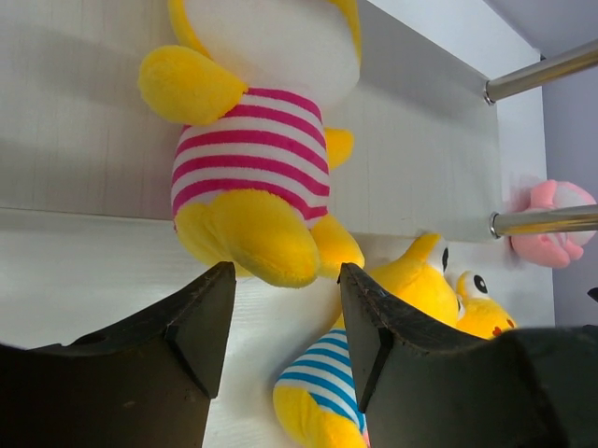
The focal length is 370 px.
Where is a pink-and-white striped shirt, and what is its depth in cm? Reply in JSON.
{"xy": [266, 147], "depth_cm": 14.4}
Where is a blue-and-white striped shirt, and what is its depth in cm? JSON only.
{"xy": [320, 372], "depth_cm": 26.2}
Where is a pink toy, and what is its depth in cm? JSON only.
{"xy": [551, 249], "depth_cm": 52.5}
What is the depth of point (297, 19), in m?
0.151
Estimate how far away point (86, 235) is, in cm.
22.2
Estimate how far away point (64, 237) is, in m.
0.215
